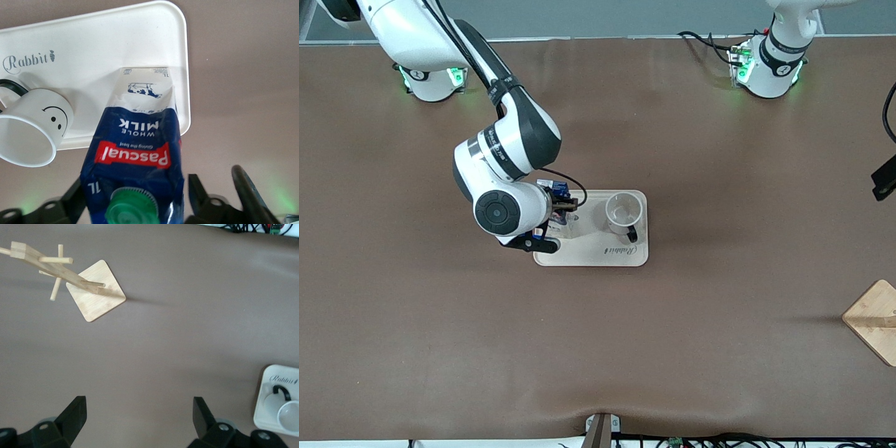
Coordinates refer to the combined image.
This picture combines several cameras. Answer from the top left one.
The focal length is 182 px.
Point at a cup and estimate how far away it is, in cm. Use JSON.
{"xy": [32, 135], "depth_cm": 28.0}
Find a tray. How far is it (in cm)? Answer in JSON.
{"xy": [94, 46], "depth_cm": 25.3}
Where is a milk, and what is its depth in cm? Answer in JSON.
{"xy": [136, 154], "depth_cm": 13.6}
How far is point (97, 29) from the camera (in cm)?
24.0
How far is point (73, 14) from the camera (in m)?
0.234
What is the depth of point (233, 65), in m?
0.269
